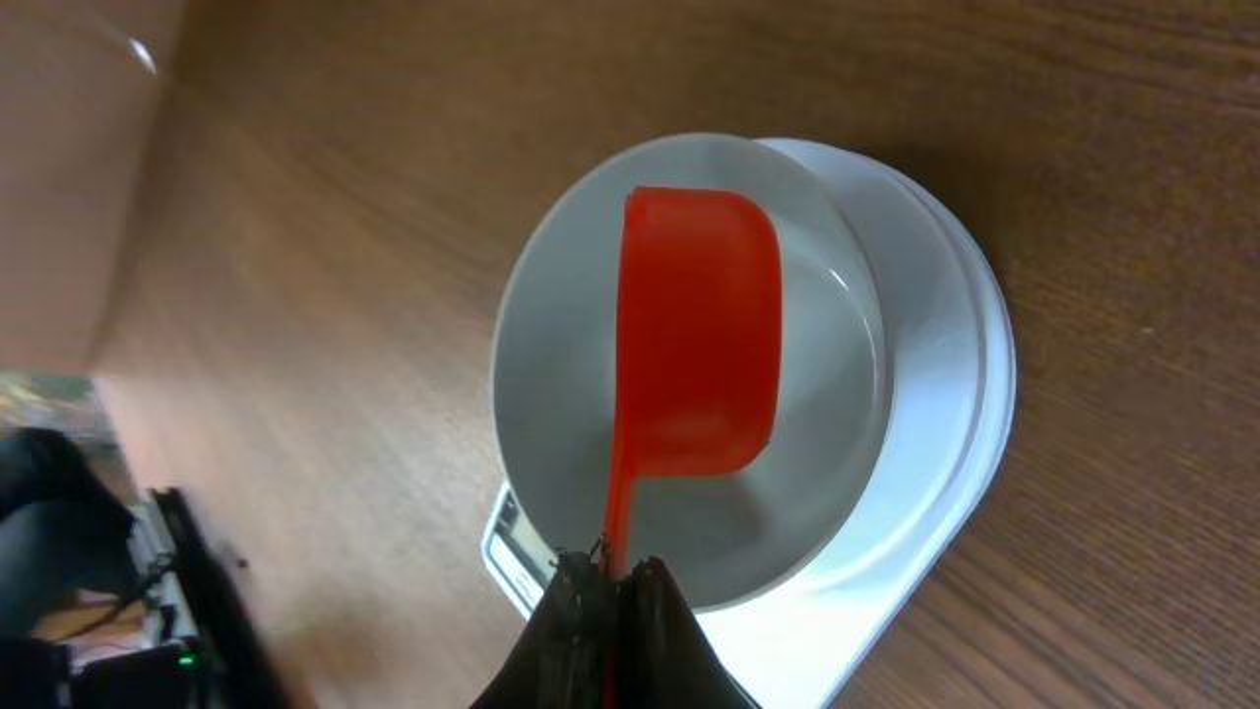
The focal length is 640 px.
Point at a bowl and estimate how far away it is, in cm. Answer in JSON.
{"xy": [737, 528], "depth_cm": 18.4}
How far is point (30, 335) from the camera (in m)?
0.754
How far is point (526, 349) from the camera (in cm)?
20.4
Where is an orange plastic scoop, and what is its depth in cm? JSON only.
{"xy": [701, 282], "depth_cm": 10.1}
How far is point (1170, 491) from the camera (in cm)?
16.3
